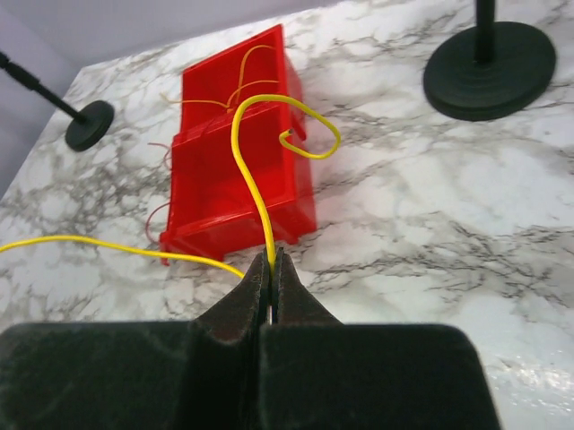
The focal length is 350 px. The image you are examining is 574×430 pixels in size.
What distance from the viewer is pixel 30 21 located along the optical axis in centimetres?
72.3

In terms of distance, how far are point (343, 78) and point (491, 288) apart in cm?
29.4

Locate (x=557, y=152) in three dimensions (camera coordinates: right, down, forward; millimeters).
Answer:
(222, -53, 288)

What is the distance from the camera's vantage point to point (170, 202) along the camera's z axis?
39.9cm

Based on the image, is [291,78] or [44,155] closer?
[291,78]

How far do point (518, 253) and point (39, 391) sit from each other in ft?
1.016

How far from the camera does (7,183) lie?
71.9 cm

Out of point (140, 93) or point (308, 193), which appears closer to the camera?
point (308, 193)

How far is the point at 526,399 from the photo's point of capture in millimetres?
229

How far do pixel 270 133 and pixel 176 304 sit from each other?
212mm

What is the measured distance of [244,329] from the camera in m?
0.075

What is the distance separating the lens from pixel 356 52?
17.41 inches

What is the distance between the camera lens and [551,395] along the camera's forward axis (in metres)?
0.225

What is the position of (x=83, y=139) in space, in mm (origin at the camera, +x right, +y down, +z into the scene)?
(-363, -137, 617)

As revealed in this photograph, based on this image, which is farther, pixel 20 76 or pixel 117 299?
pixel 20 76

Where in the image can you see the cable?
(240, 157)

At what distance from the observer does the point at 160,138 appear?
0.542 metres

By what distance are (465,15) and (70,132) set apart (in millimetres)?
662
